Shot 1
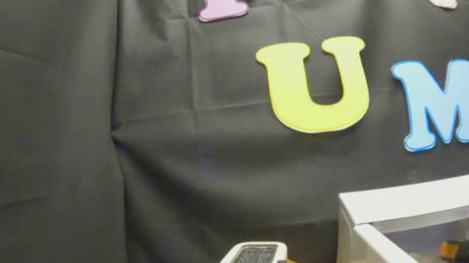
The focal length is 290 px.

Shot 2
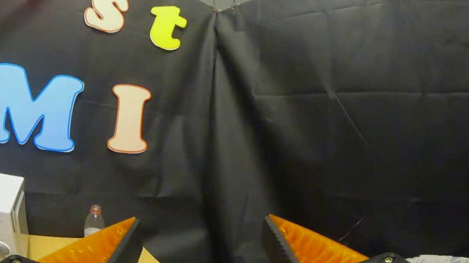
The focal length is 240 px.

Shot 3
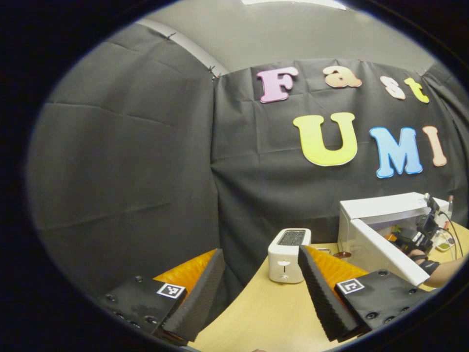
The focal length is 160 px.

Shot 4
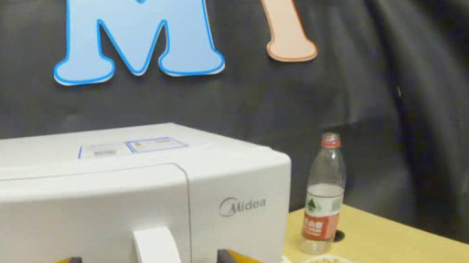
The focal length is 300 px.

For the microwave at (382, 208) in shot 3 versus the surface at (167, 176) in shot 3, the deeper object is the surface at (167, 176) in shot 3.
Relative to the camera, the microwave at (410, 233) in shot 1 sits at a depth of 407 mm.
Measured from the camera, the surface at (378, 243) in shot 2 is 569 mm away.
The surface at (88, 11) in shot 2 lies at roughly 686 mm from the camera.
